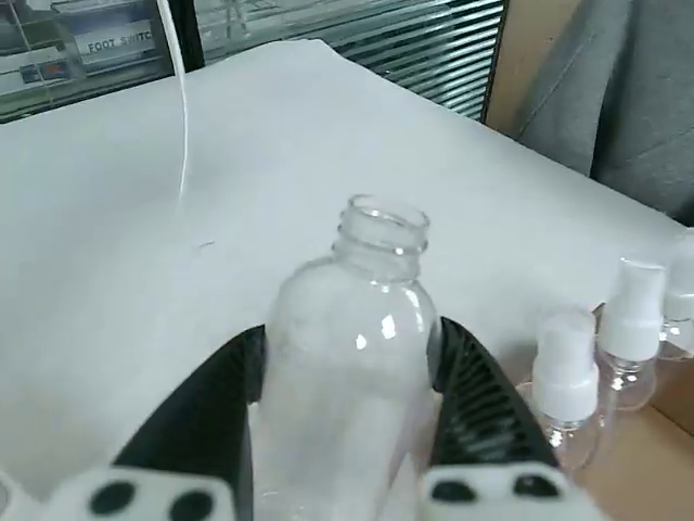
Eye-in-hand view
In this image, the depth of the point at 79,299 is roughly 36.0 cm.
distance from the point at 534,60 to the point at 438,223 is roughly 71.7 cm
The point at 233,148 has a depth from the camera of 50.6 cm.
The real-world distance between the point at 233,148 and the point at 79,299 is approximately 21.9 cm.
The 3D distance between the point at 63,383 and the point at 408,109 comes to 44.4 cm.
Seen from the camera, the point at 408,109 lies at a depth of 57.6 cm.
Along the camera's viewing axis, the point at 534,60 is 98.1 cm out.
